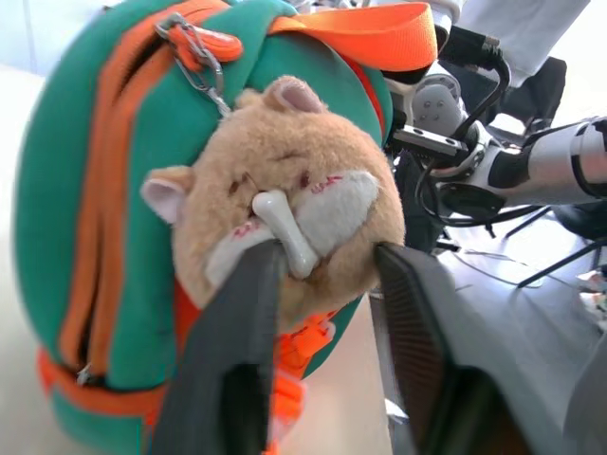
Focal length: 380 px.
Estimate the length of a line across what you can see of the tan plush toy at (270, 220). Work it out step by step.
True span ≈ 6.9 cm
Edges: (187, 292), (370, 136)
Span in pixels = √((370 − 187)² + (292 − 136)²) = 240 px
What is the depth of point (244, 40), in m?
0.134
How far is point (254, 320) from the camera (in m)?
0.064
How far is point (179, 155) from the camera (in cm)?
11.8
